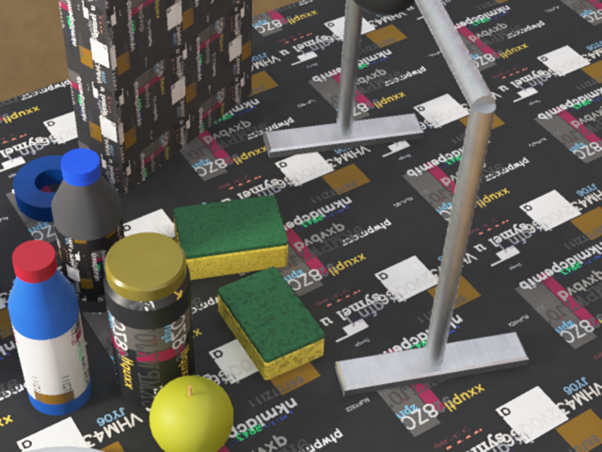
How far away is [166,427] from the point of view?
0.833 m

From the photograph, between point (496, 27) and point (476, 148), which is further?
point (496, 27)

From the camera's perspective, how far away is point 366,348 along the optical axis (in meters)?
0.951

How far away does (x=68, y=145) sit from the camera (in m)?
1.116

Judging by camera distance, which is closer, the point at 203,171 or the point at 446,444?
the point at 446,444

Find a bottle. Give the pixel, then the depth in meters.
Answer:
(48, 331), 0.818 meters

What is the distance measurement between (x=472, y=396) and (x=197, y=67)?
40.8cm

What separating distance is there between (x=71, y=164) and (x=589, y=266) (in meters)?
0.477

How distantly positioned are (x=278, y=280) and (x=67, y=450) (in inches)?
9.09

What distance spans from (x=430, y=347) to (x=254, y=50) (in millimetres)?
465

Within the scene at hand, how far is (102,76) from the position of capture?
38.50 inches

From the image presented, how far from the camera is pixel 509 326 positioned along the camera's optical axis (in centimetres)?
97.4

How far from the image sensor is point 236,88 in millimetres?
1151

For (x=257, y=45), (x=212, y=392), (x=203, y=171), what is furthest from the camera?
(x=257, y=45)

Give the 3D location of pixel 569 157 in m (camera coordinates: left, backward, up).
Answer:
(-0.272, -1.131, 0.069)

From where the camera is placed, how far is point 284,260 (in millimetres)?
1004

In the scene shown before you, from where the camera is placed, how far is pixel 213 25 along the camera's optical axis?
106.2 cm

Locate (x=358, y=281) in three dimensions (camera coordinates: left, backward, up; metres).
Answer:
(-0.052, -1.004, -0.049)
